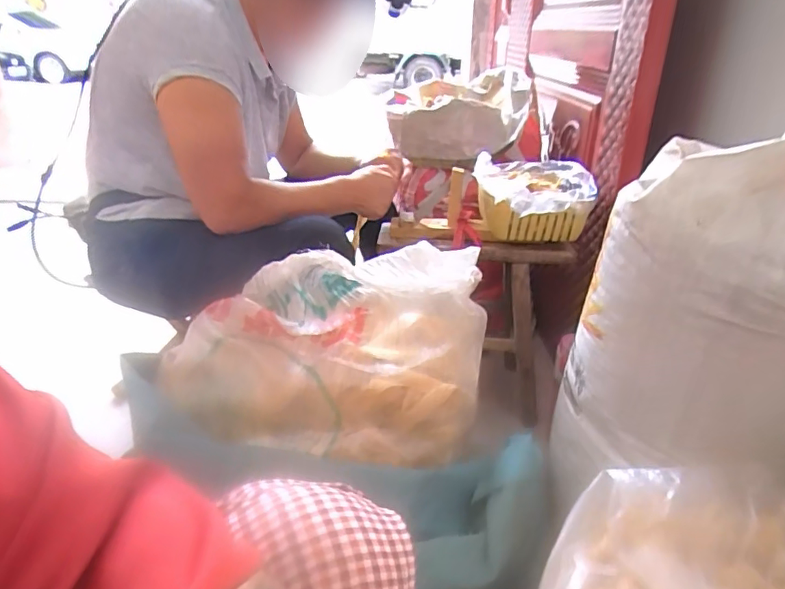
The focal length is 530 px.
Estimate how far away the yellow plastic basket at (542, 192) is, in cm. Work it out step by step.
Edges: (478, 197), (597, 197)
Physical size ≈ 21.5 cm
Apparent size = 597 - 478 = 119 px
Depth = focal length · physical size / apparent size = 530 · 21.5 / 119 = 95.8 cm
